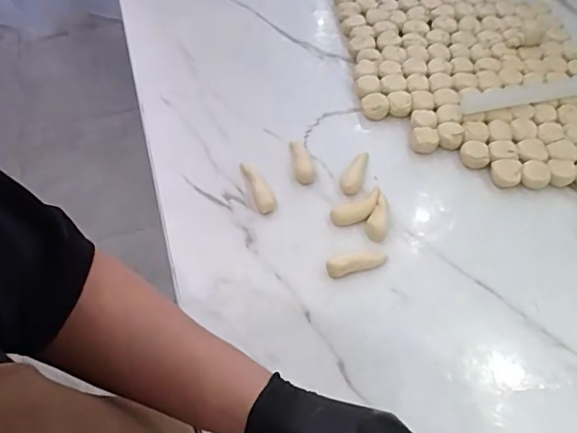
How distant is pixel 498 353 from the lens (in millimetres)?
572

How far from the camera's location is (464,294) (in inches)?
24.14

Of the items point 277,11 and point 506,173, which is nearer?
point 506,173

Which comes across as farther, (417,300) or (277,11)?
(277,11)

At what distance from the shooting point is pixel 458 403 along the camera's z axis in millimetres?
545

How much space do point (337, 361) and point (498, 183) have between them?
0.346m

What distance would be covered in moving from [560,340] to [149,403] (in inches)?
18.78

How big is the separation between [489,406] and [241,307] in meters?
0.304

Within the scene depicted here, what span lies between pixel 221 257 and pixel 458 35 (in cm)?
57.9

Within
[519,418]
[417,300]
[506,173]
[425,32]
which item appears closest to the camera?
[519,418]

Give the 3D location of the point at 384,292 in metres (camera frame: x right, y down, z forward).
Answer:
(0.120, 0.095, 0.615)

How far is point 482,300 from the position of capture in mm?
610

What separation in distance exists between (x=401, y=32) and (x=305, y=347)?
586 millimetres

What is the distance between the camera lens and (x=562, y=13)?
906mm

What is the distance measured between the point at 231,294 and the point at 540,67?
2.043ft

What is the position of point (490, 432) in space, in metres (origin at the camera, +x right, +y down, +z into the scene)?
(0.218, 0.232, 0.529)

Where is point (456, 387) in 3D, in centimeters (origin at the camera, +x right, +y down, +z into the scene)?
(19.0, 19.3, 55.4)

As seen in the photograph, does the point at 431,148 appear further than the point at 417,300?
Yes

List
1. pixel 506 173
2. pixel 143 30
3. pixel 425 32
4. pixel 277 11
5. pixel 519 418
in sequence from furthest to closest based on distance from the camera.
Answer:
1. pixel 277 11
2. pixel 143 30
3. pixel 425 32
4. pixel 506 173
5. pixel 519 418

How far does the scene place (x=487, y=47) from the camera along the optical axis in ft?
2.759

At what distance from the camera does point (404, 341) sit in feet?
1.909

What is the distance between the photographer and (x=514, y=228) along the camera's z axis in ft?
2.178

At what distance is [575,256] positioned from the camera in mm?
639
